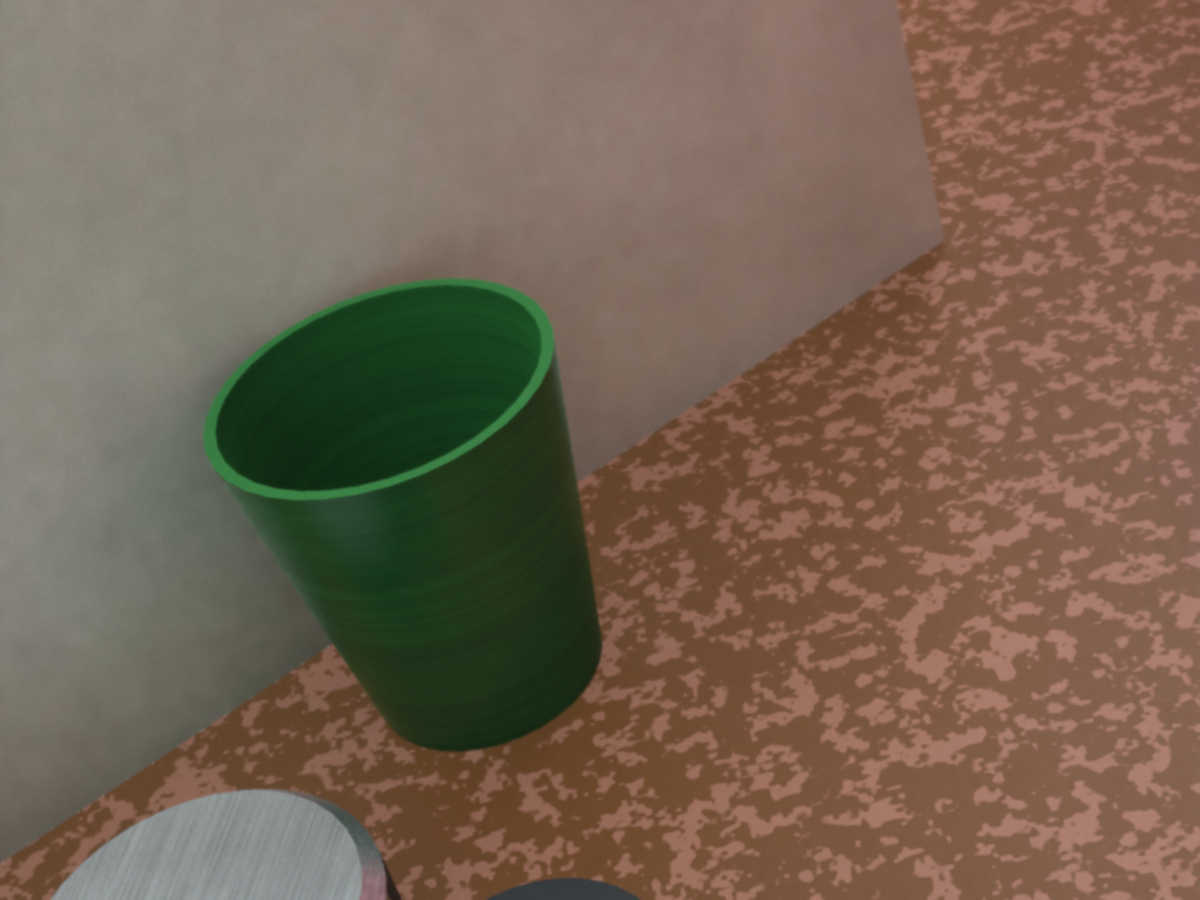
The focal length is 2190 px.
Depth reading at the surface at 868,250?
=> 0.652 m
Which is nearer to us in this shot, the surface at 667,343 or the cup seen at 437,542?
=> The cup seen at 437,542
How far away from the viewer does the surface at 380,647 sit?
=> 0.516 m
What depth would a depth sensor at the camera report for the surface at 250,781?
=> 0.553 m
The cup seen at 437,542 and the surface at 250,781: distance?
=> 0.103 m
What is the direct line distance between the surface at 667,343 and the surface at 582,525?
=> 0.100 m
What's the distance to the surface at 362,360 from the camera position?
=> 0.551 m
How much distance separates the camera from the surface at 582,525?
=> 0.535 m
